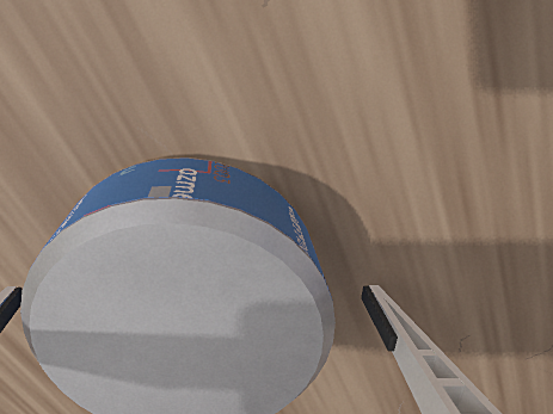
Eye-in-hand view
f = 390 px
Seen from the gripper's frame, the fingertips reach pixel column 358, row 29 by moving 4.4 centimetres right, 7.3 centimetres up and 1.1 centimetres forward.
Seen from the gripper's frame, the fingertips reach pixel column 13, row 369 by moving 7.6 centimetres left, 5.2 centimetres down and 1.9 centimetres forward.
